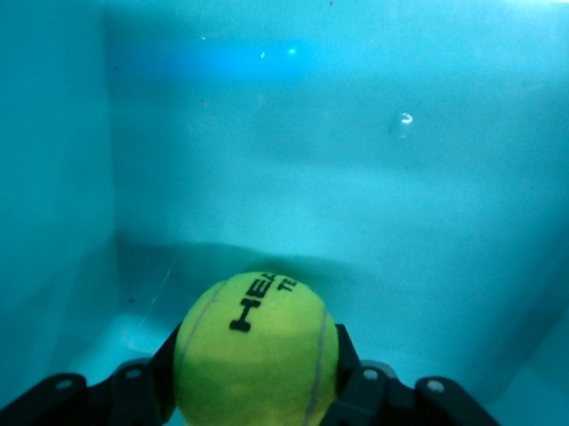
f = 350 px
How far would I have to move to get from the small fuzzy yellow-green tennis ball @ [259, 351] to point [212, 287] in a straight line, in millimetres? Leave out the unit. -> 34
How far would I have to move to get from point [115, 100] to point [292, 310] in a straight line, in millimetres? Leave out the unit. -> 101
How far would I have to move to get from point [405, 301] to point [404, 76] in a straight line, in millimetres? Leave out the unit. -> 104
How far would I have to move to get from point [106, 92] to point [326, 395] in a straight line, in millimetres? Leave out the unit. -> 132
Tell me the distance from the viewpoint to the small fuzzy yellow-green tennis ball @ [259, 351]. In millimetres, please. Leave out the unit. -> 104
camera to point [405, 301] distance pls
In millimetres, please. Leave out the unit. -> 168
